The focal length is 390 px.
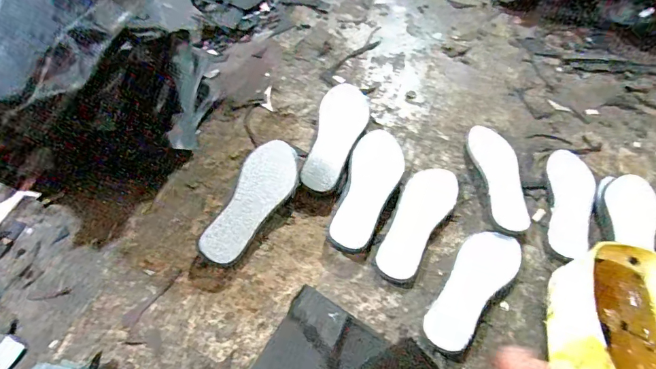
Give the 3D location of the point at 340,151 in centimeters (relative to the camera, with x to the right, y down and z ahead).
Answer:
(2.2, -5.7, 68.6)

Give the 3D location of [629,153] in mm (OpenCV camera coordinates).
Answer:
(596, -60, 770)

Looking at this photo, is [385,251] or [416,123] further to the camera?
[416,123]

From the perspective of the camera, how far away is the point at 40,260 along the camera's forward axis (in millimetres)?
645

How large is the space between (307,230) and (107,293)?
0.307 metres

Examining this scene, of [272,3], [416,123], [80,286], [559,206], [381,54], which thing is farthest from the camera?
[272,3]

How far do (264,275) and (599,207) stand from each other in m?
0.581

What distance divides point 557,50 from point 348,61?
19.16 inches

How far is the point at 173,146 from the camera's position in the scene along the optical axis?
0.680 meters

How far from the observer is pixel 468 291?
57.9cm

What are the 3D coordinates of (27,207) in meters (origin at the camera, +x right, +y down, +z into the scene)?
(-0.517, 0.041, 0.690)

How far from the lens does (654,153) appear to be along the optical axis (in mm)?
771

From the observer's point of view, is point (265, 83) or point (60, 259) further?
point (265, 83)

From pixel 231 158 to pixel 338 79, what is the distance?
11.09 inches

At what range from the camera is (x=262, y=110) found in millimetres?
757

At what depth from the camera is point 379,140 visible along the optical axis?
71.0 cm

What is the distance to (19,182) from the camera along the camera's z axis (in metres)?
0.702

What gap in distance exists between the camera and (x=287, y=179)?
2.150 feet

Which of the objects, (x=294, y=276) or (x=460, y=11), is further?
(x=460, y=11)

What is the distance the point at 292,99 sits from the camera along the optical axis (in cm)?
78.0

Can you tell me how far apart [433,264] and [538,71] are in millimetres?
526

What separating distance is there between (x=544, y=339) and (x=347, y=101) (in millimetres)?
505

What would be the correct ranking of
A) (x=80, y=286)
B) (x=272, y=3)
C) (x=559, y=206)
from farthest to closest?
1. (x=272, y=3)
2. (x=559, y=206)
3. (x=80, y=286)
